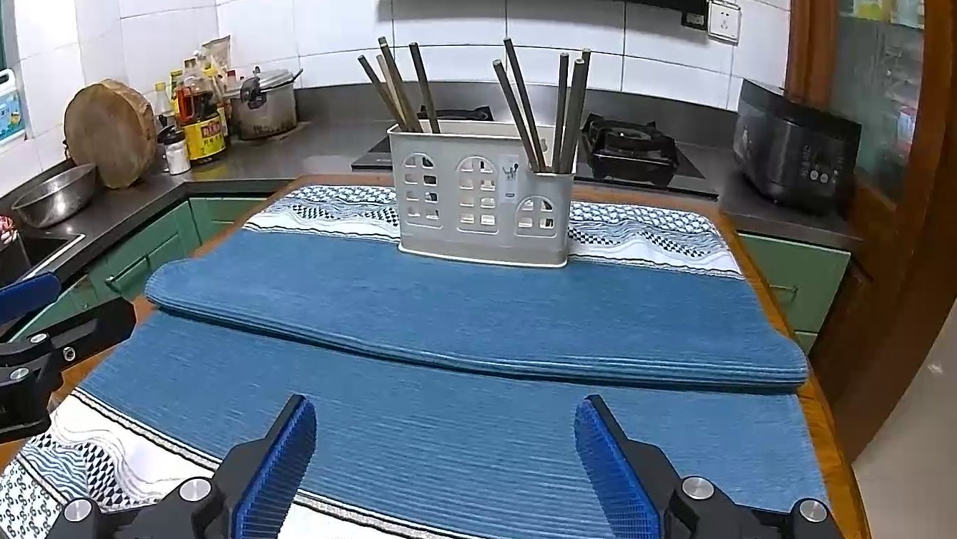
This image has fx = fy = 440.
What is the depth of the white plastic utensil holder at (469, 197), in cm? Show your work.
Physical span ≈ 18.6 cm
Edges: (395, 189), (570, 196)
Span in pixels = √((570 - 395)² + (196 - 189)²) = 175 px
Distance from the camera = focal length · physical span / span in pixels = 440 · 18.6 / 175 = 46.8 cm
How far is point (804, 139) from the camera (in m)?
0.60
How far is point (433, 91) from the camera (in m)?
1.17
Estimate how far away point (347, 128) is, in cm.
119.4
